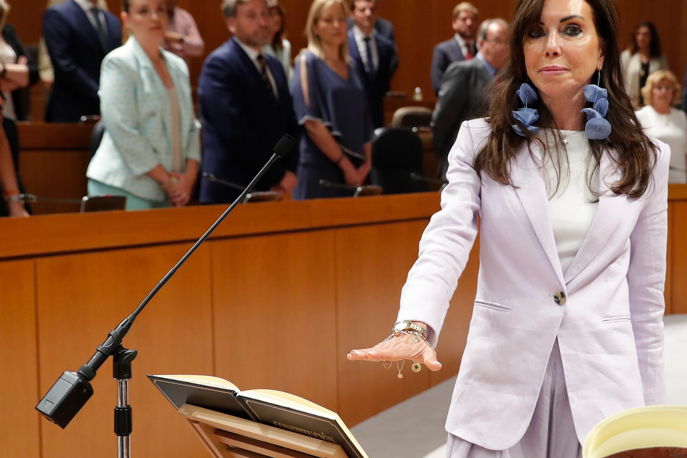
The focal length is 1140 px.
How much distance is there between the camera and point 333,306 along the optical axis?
3.96 metres

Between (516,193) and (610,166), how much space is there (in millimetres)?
154

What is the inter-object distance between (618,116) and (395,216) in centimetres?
270

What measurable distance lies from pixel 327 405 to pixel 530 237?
7.77 feet

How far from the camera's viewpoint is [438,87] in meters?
6.89

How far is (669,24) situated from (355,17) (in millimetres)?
5118

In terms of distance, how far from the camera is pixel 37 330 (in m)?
2.73

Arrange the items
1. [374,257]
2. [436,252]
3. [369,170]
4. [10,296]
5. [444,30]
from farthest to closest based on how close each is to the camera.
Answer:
[444,30]
[369,170]
[374,257]
[10,296]
[436,252]

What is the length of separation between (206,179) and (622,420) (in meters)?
3.11

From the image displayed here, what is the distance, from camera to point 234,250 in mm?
3438

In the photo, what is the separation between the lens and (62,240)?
2.81m

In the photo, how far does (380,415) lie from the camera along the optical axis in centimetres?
429

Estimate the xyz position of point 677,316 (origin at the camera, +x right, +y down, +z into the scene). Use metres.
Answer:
(1.87, 0.49, 6.27)

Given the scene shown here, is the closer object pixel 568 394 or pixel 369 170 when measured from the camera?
pixel 568 394

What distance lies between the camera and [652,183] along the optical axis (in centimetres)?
168

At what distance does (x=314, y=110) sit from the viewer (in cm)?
478

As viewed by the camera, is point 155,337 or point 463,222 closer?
point 463,222

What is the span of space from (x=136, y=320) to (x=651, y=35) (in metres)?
5.94

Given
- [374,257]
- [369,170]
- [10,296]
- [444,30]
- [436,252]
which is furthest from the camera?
[444,30]

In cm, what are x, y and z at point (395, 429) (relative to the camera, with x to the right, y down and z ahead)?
(19, 71, 407)

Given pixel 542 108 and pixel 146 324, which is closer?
pixel 542 108

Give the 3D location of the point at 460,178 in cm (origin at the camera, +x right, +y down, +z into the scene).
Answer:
(17, -8, 170)

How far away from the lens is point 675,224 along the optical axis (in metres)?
6.46
